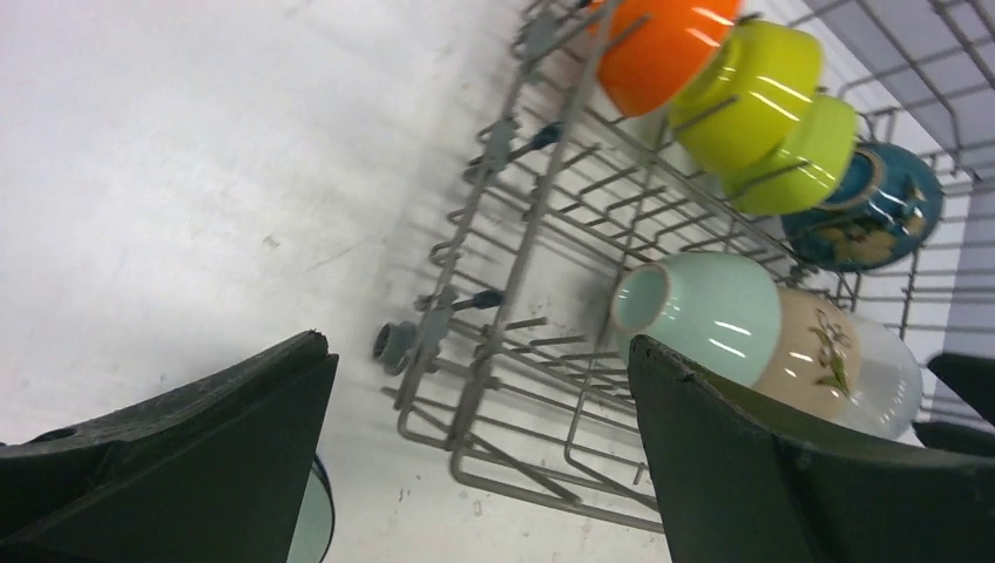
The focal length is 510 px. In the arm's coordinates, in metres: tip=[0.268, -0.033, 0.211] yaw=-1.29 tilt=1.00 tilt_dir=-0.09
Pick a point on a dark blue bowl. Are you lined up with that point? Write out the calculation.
Dark blue bowl: at (868, 211)
Going straight down, the gripper lands at: (335, 316)
Offset right in the picture ≈ 0.396 m
Offset up in the picture ≈ 0.086 m
Picture right, in the arm's axes = (cos(yaw), sin(yaw)) = (cos(-1.29), sin(-1.29)) = (0.277, -0.961)
Picture up, in the arm's axes = (-sin(yaw), cos(yaw)) = (0.961, 0.277)
Move = offset right × picture right + offset up × picture up = 0.396 × (0.277, -0.961) + 0.086 × (0.961, 0.277) = (0.192, -0.357) m
New position = tip + move = (0.268, -0.033) + (0.192, -0.357) = (0.460, -0.390) m
Length of the move = √(0.192² + (-0.357)²) = 0.405 m
Lined up (within 0.02 m)? 0.405 ≥ 0.02, so no
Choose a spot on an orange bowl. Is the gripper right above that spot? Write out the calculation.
Orange bowl: at (663, 47)
Going straight down, the gripper lands at: (335, 316)
Offset right in the picture ≈ 0.164 m
Offset up in the picture ≈ 0.165 m
Picture right, in the arm's axes = (cos(yaw), sin(yaw)) = (cos(-1.29), sin(-1.29)) = (0.277, -0.961)
Picture up, in the arm's axes = (-sin(yaw), cos(yaw)) = (0.961, 0.277)
Move = offset right × picture right + offset up × picture up = 0.164 × (0.277, -0.961) + 0.165 × (0.961, 0.277) = (0.204, -0.112) m
New position = tip + move = (0.268, -0.033) + (0.204, -0.112) = (0.472, -0.145) m
Length of the move = √(0.204² + (-0.112)²) = 0.233 m
Lined up (within 0.02 m)? 0.233 ≥ 0.02, so no
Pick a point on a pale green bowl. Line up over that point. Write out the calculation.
Pale green bowl: at (704, 317)
Going straight down, the gripper lands at: (335, 316)
Offset right in the picture ≈ 0.192 m
Offset up in the picture ≈ 0.003 m
Picture right, in the arm's axes = (cos(yaw), sin(yaw)) = (cos(-1.29), sin(-1.29)) = (0.277, -0.961)
Picture up, in the arm's axes = (-sin(yaw), cos(yaw)) = (0.961, 0.277)
Move = offset right × picture right + offset up × picture up = 0.192 × (0.277, -0.961) + 0.003 × (0.961, 0.277) = (0.056, -0.184) m
New position = tip + move = (0.268, -0.033) + (0.056, -0.184) = (0.324, -0.217) m
Length of the move = √(0.056² + (-0.184)²) = 0.192 m
Lined up already (within 0.02 m)? 0.192 ≥ 0.02, so no
